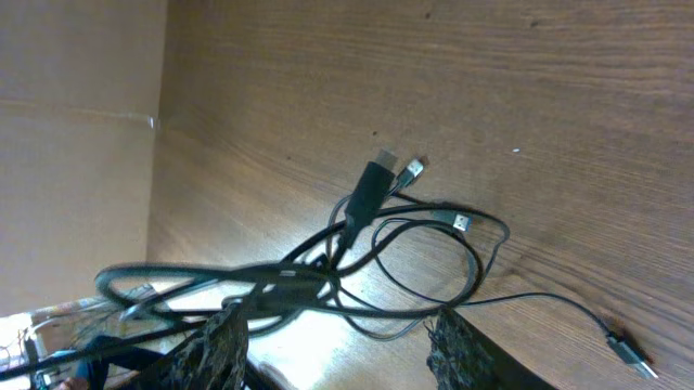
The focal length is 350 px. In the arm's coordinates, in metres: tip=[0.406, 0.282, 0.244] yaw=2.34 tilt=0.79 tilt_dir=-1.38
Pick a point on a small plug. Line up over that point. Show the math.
Small plug: at (627, 351)
Spot straight below the gripper: (544, 231)
Error right in the picture ≈ 0.055 m
Error up in the picture ≈ -0.081 m
Picture right, in the arm's axes = (cos(yaw), sin(yaw)) = (cos(2.34), sin(2.34)) = (-0.696, 0.718)
Picture up, in the arm's axes = (-sin(yaw), cos(yaw)) = (-0.718, -0.696)
Move = error right × picture right + error up × picture up = 0.055 × (-0.696, 0.718) + (-0.081) × (-0.718, -0.696) = (0.020, 0.096) m
New position = tip + move = (0.406, 0.282) + (0.020, 0.096) = (0.426, 0.378) m
Distance to move = √(0.020² + 0.096²) = 0.098 m
Lined up to begin with (within 0.02 m)? 0.098 ≥ 0.02, so no
